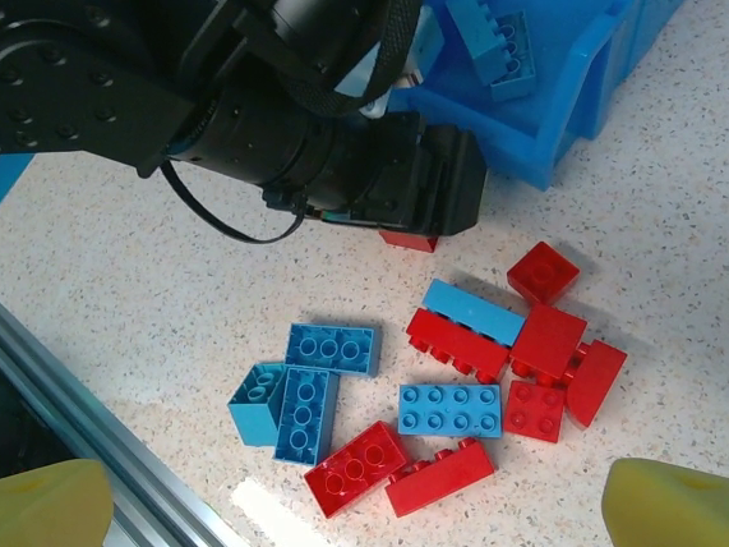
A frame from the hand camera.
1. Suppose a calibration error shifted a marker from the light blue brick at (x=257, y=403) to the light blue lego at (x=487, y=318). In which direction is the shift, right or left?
right
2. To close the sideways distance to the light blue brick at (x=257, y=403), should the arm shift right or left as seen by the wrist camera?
left
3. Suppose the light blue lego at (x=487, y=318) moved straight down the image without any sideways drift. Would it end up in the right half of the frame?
yes
